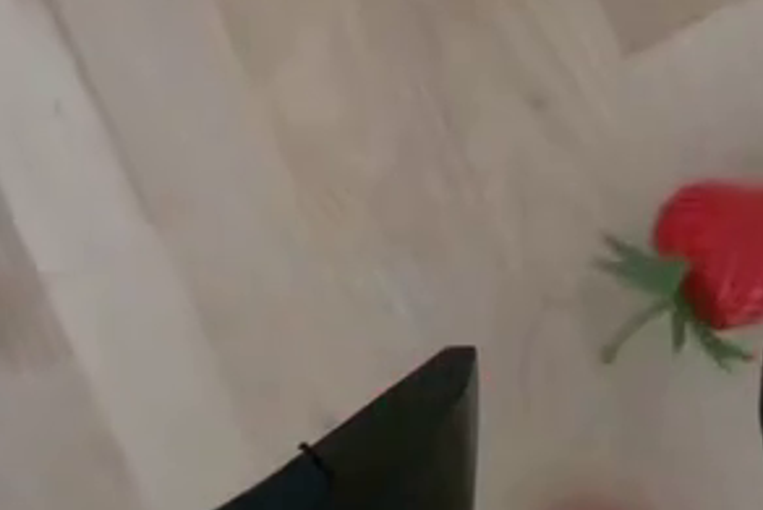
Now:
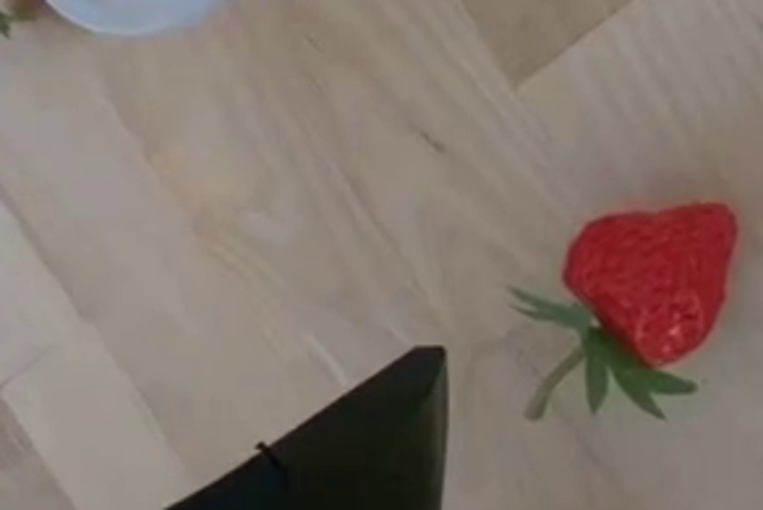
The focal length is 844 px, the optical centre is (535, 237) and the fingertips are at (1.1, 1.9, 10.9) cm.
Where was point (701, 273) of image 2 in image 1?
out of view
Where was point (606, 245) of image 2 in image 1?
[697, 212]
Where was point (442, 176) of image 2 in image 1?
[538, 132]
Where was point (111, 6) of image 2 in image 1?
out of view
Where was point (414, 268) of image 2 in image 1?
[495, 213]
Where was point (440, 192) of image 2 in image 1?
[533, 146]
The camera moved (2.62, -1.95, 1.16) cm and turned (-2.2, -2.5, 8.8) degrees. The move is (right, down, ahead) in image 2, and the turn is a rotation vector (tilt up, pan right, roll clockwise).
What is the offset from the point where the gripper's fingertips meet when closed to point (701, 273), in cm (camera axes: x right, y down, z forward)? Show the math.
Match in image 1: out of view, so can't triangulate
Depth: about 16.0 cm
Right of the camera = (x - centre x) * depth / focal length = (701 - 535) * 16.0 / 844 = 3.1 cm
Down from the camera = (y - centre y) * depth / focal length = (273 - 237) * 16.0 / 844 = 0.7 cm
From the fingertips = (right, down, depth) - fingertips = (3.1, 0.7, 16.0) - (1.1, 1.9, 10.9) = (2.0, -1.2, 5.1) cm
Would closing now pinch that exact spot? no
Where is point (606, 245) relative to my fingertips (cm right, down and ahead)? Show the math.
Match in image 1: (697, 212)
Lens distortion: small
Corrected for the turn = (697, 212) rotated by (2.2, 2.5, -8.8) degrees = (728, 152)
Shift in x = 728 - 606 = 122 px
Pixels from centre = 728 - 535 = 193 px
Depth = (focal length * move right - pixels from centre * move ahead) / shift = (844 * 2.62 - 193 * 1.16) / 122 = (2211.28 - 223.88) / 122 = 1987.4 / 122 = 16.3 cm
Right of the camera = (x - centre x) * depth / focal length = (606 - 535) * 16.3 / 844 = 1.4 cm
Down from the camera = (y - centre y) * depth / focal length = (245 - 237) * 16.3 / 844 = 0.2 cm
From the fingertips = (right, down, depth) - fingertips = (1.4, 0.2, 16.3) - (1.1, 1.9, 10.9) = (0.3, -1.7, 5.4) cm
Would closing now pinch that exact spot? no
